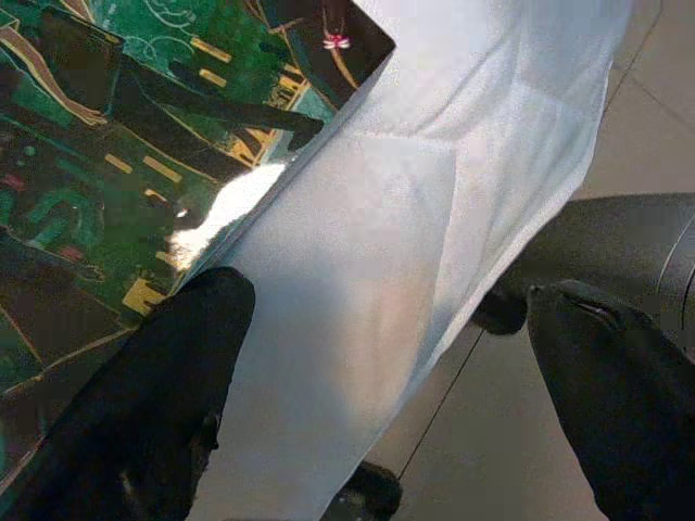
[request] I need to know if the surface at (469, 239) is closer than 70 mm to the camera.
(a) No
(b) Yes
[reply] a
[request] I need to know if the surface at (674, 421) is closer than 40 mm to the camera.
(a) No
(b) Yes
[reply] a
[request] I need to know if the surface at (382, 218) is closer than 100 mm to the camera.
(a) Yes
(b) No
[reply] b
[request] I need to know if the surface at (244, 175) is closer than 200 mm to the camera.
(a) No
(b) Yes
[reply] b
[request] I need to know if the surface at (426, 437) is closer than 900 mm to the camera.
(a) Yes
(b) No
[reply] a
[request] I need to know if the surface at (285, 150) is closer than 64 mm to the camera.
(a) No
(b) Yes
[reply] a
